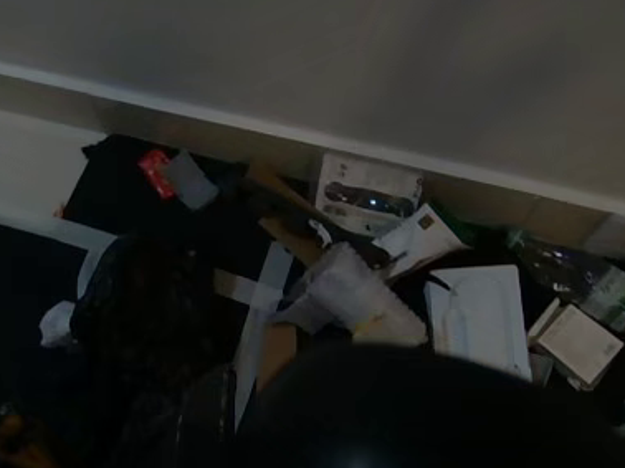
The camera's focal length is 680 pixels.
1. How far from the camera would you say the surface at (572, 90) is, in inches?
about 22.9 in
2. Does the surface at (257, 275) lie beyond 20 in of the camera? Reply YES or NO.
YES
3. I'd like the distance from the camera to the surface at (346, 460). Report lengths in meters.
about 0.085 m
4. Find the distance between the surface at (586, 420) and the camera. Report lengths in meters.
about 0.103 m
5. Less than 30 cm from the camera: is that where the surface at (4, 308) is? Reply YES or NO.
NO
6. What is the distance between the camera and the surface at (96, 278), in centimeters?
about 67.1 cm
